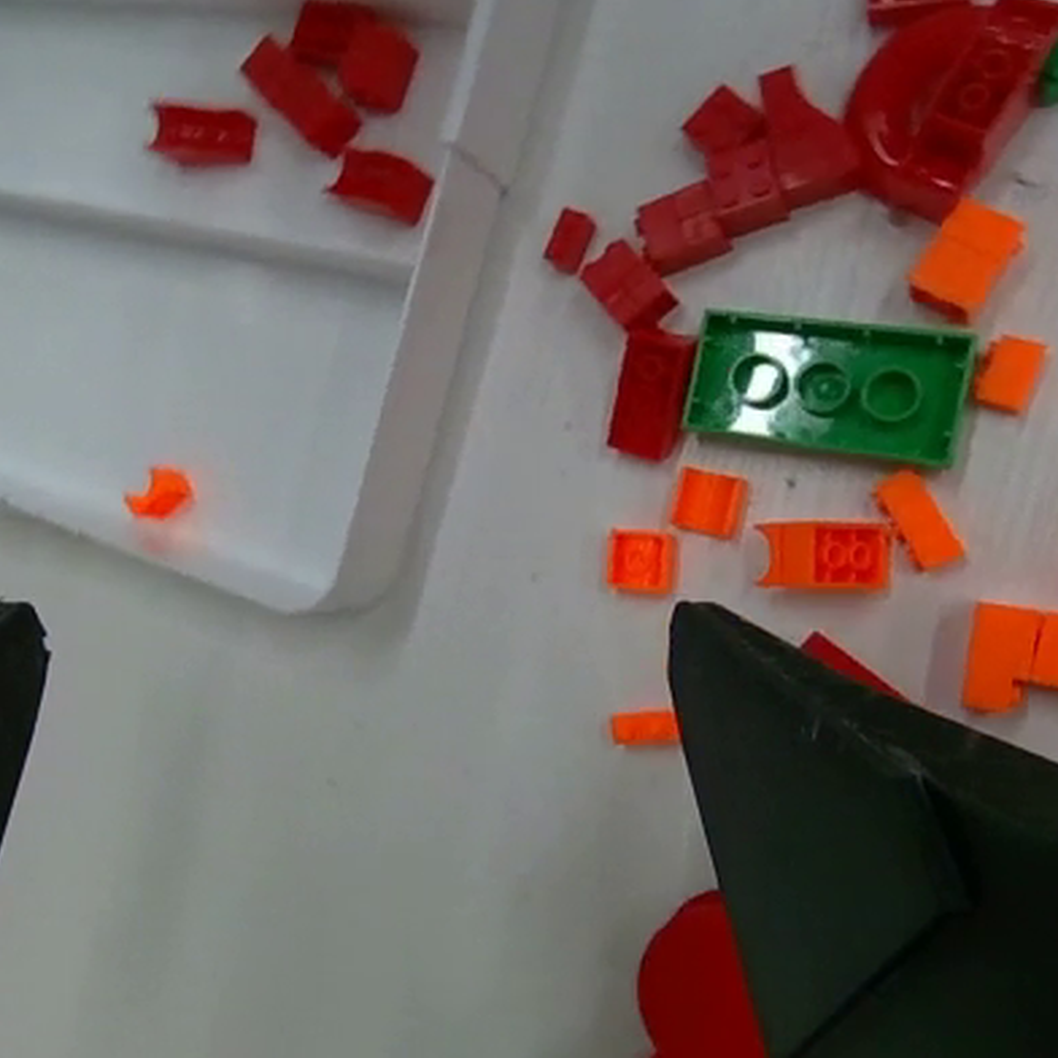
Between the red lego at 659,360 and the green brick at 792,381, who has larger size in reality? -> green brick
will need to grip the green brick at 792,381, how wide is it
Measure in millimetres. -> 32
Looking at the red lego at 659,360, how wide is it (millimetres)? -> 18
